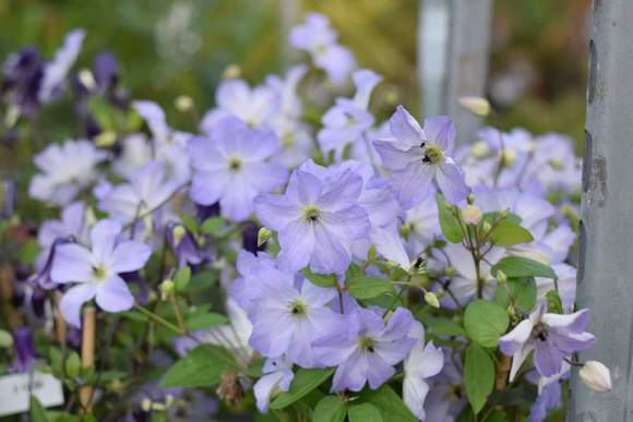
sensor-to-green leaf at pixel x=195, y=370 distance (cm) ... 95.3
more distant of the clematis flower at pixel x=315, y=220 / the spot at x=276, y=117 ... spot at x=276, y=117
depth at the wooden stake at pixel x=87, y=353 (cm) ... 100.2
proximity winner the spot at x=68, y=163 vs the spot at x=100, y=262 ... spot at x=100, y=262
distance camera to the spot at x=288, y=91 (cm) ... 121.6
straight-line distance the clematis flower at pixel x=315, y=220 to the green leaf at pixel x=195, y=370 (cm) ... 16.2
